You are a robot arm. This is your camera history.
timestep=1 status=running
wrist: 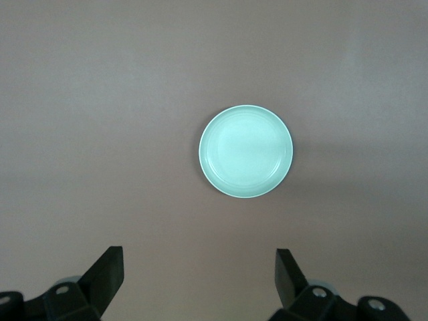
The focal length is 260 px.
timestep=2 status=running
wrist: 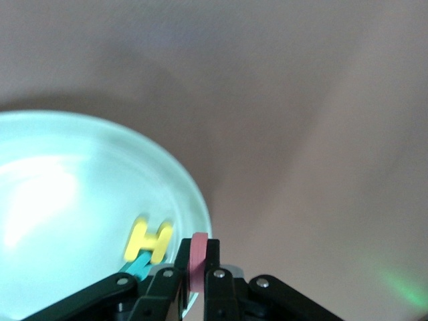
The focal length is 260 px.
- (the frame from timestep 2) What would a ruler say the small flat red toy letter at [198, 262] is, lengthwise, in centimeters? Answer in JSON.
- {"answer_cm": 2.9}
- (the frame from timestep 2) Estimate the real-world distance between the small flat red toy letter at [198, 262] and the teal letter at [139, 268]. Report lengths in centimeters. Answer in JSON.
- {"answer_cm": 8.6}
